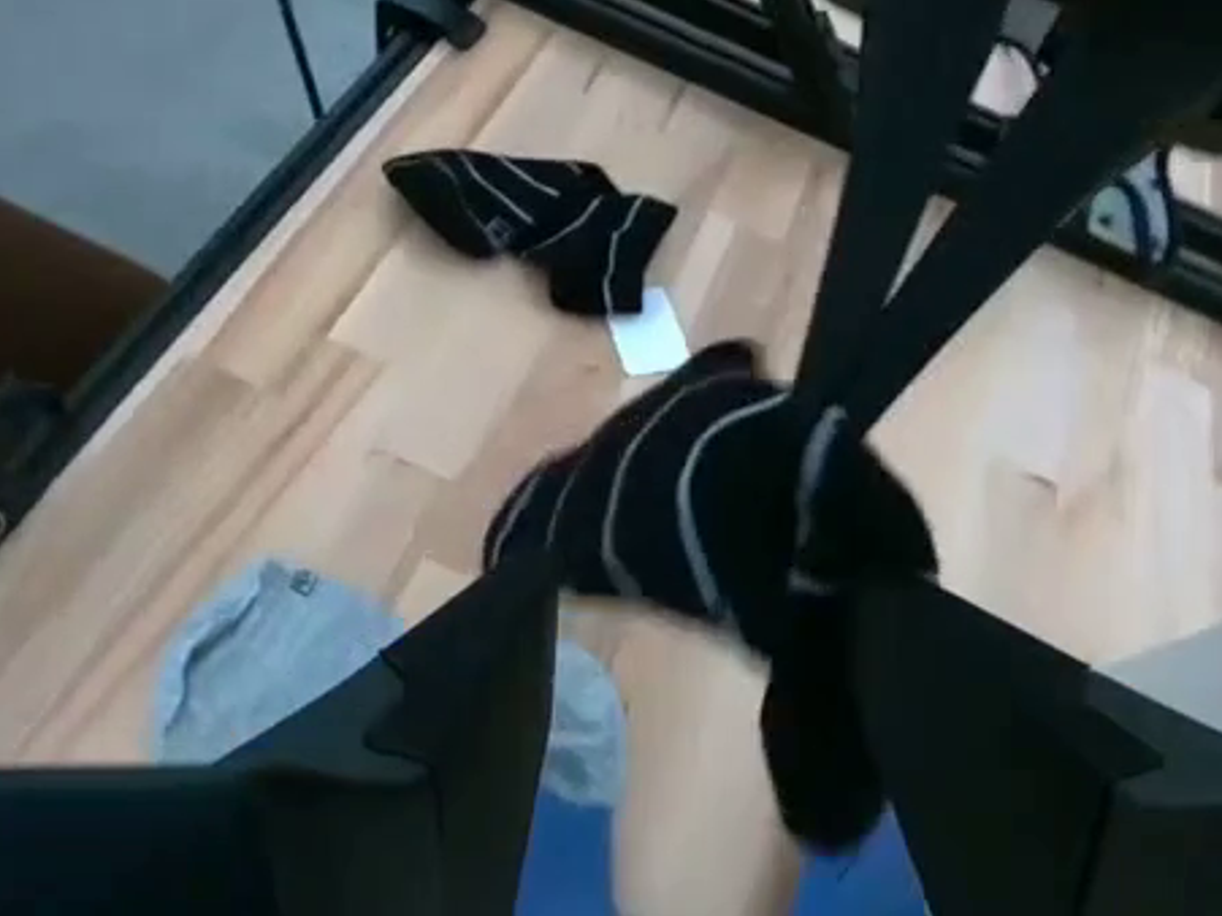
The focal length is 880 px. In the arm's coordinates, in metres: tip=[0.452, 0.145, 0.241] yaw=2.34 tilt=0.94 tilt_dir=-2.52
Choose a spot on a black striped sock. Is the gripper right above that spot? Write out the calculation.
Black striped sock: pixel (686, 500)
Where the gripper would land: (703, 593)
Offset right in the picture ≈ -0.003 m
Offset up in the picture ≈ 0.011 m
Picture right, in the arm's axes = (cos(yaw), sin(yaw)) = (cos(2.34), sin(2.34)) = (-0.696, 0.718)
Picture up, in the arm's axes = (-sin(yaw), cos(yaw)) = (-0.718, -0.696)
Move = offset right × picture right + offset up × picture up = -0.003 × (-0.696, 0.718) + 0.011 × (-0.718, -0.696) = (-0.006, -0.010) m
Target = tip + move = (0.452, 0.145) + (-0.006, -0.010) = (0.446, 0.135) m
Distance to move = √((-0.006)² + (-0.010)²) = 0.012 m
Lined up (within 0.02 m)? 0.012 < 0.02, so yes
